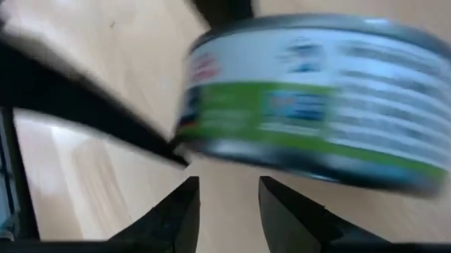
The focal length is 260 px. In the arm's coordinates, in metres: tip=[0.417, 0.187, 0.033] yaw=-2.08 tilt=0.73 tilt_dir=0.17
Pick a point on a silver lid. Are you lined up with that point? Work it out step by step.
Silver lid: at (376, 26)
Going straight down, the gripper lands at: (257, 187)
Error right in the image ≈ 0.052 m
Error up in the image ≈ 0.032 m
Image right, in the arm's axes = (cos(yaw), sin(yaw)) = (cos(-2.08), sin(-2.08)) = (-0.487, -0.873)
Image up, in the arm's axes = (-sin(yaw), cos(yaw)) = (0.873, -0.487)
Move = error right × image right + error up × image up = 0.052 × (-0.487, -0.873) + 0.032 × (0.873, -0.487) = (0.003, -0.061) m
Target = tip + move = (0.417, 0.187) + (0.003, -0.061) = (0.420, 0.126) m
Distance to move = √(0.003² + (-0.061)²) = 0.061 m
Lined up (within 0.02 m)? 0.061 ≥ 0.02, so no
